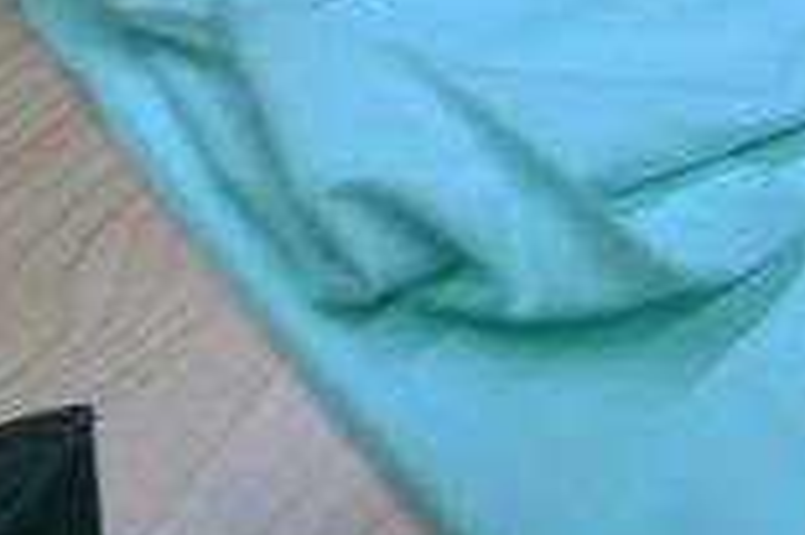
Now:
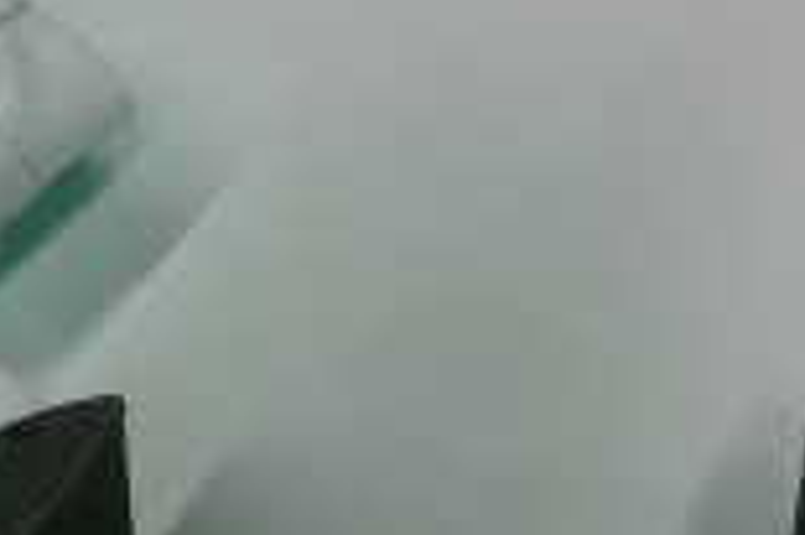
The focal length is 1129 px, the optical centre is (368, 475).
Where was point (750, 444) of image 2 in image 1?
out of view
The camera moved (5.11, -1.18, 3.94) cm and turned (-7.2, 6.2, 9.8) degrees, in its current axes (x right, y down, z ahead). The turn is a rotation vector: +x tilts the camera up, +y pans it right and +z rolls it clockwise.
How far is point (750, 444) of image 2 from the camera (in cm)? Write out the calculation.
Same point in image 1: out of view, so can't triangulate
Depth ≈ 10.1 cm
